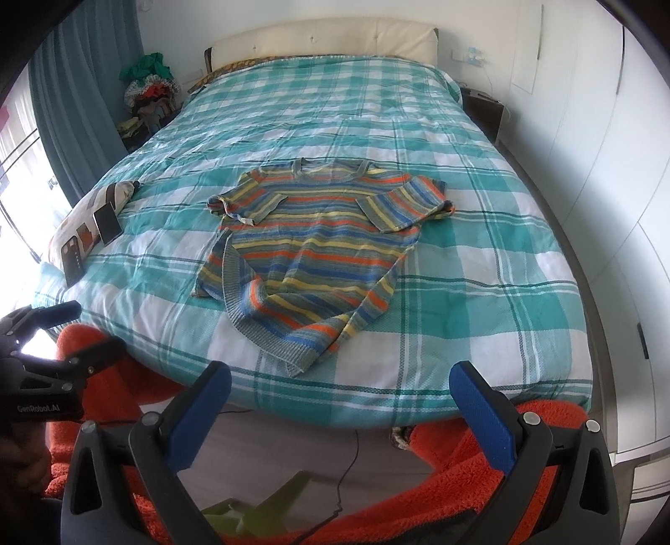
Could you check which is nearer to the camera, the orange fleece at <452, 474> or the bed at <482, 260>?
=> The orange fleece
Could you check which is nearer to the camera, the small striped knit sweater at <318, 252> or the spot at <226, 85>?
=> The small striped knit sweater at <318, 252>
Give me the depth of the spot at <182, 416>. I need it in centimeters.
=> 6.8 centimeters
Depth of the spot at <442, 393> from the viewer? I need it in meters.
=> 0.277 meters
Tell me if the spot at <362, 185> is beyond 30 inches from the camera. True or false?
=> False
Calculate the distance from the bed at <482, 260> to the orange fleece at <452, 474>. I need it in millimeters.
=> 329 millimeters
